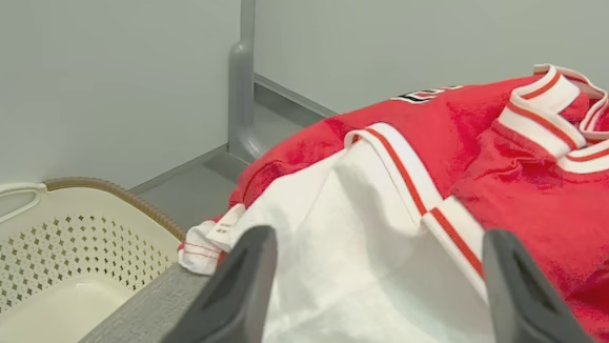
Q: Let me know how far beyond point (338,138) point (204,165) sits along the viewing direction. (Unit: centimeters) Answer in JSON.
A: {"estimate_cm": 57.2}
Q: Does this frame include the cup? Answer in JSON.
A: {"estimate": false}
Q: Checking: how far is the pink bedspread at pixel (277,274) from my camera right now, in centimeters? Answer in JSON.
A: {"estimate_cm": null}
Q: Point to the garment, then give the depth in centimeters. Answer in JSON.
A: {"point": [552, 192], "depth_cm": 20.0}
